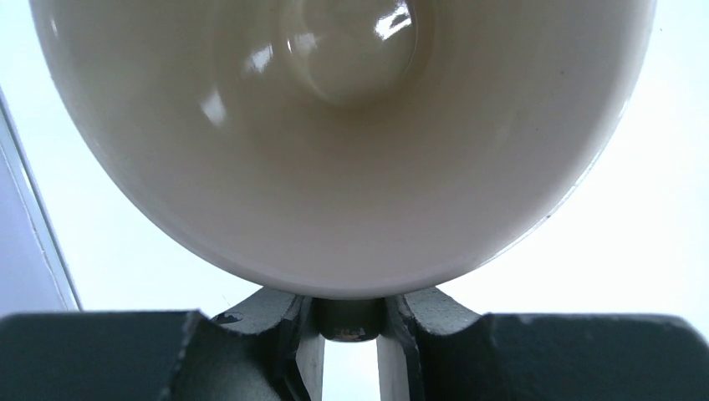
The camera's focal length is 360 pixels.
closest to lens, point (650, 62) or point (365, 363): Point (650, 62).
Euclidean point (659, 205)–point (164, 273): 38.5 centimeters.
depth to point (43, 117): 25.1 centimeters.
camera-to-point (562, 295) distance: 29.2 centimeters.
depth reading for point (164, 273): 28.6 centimeters.
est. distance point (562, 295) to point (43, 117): 41.1 centimeters.
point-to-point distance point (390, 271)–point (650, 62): 27.0 centimeters.
